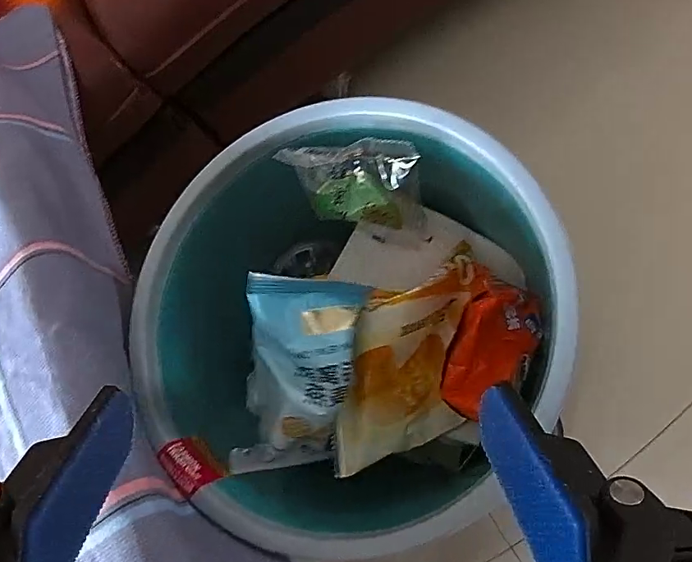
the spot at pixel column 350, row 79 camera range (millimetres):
792
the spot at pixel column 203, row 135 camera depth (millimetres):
632
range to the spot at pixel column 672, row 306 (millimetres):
558
